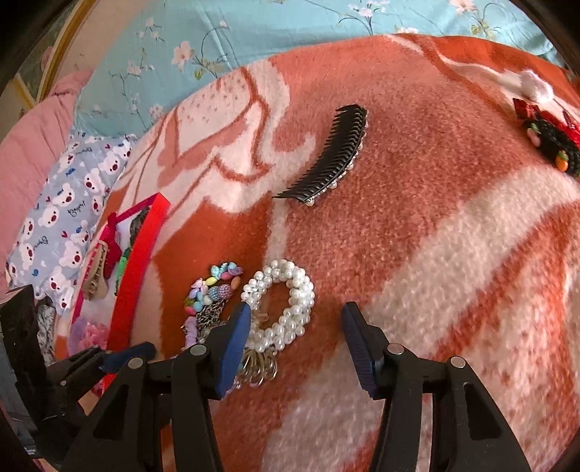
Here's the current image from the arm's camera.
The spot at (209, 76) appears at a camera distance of 13 in.
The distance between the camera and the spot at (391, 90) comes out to 8 in.
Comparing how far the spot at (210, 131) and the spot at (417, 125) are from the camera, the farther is the spot at (210, 131).
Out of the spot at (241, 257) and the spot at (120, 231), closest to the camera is the spot at (241, 257).
